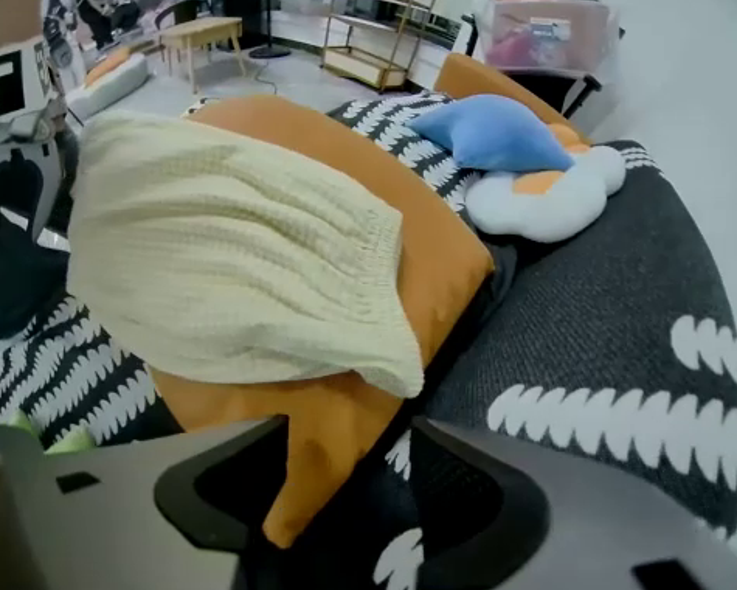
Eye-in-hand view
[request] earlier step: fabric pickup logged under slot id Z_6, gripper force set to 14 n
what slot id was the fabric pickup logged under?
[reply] slot id Z_6
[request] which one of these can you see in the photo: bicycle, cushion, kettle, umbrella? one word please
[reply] cushion
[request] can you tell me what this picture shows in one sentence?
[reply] a gripper is held over a dark patterned fabric surface with a cream knitted item lying on a big orange cushion, plus a blue cushion and a white flower-shaped one nearby, and some furniture in the background.
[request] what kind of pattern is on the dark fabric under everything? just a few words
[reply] white leafy, scalloped stripes
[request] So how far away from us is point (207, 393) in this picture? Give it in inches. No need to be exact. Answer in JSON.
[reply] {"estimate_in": 5}
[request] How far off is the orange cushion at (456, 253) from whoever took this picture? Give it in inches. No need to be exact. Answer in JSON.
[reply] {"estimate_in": 10}
